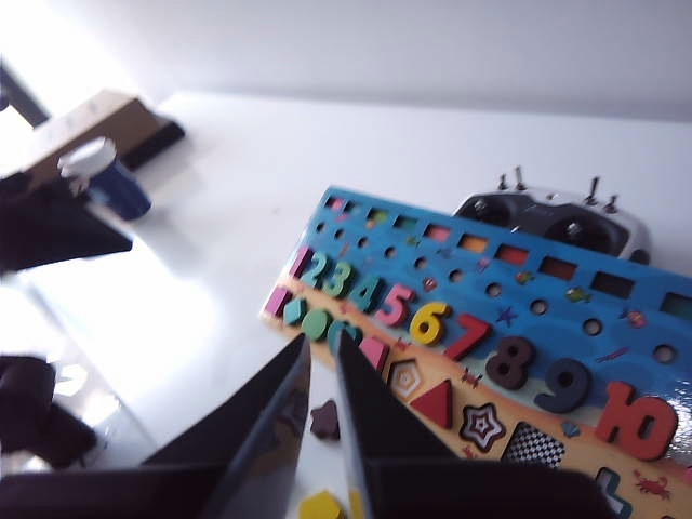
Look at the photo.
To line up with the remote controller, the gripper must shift right.
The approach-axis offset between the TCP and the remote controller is 10.5 in.
